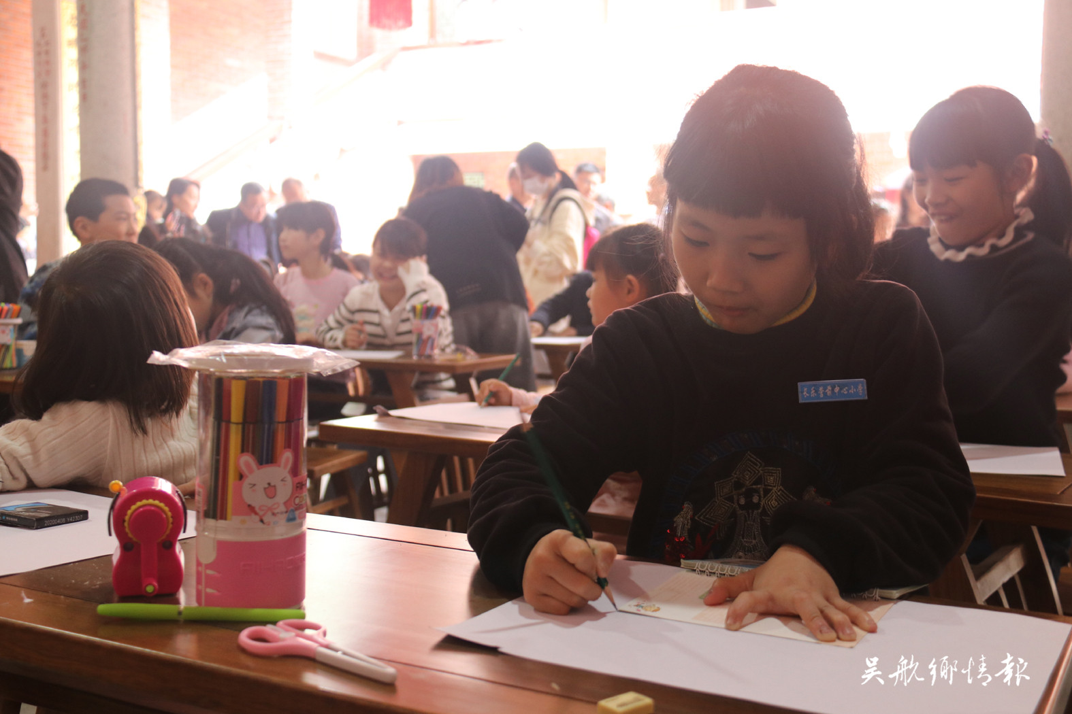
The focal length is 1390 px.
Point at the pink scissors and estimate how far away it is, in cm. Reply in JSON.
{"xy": [311, 648], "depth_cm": 106.0}
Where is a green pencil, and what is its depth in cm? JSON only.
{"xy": [193, 611], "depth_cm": 112.5}
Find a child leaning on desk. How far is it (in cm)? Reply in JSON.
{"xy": [747, 391], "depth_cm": 142.0}
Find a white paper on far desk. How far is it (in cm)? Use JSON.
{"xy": [463, 415], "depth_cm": 240.5}
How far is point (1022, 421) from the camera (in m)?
2.090
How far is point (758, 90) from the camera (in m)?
1.353
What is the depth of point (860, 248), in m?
1.409
